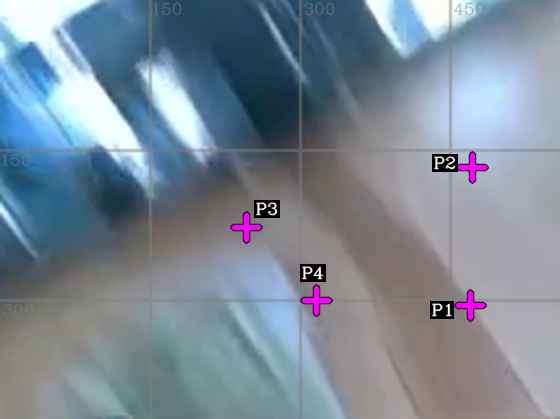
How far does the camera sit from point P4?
47.6cm
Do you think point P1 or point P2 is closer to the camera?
point P1
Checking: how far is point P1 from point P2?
14.7cm
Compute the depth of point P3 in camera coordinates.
62.4cm
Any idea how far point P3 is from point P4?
15.9cm
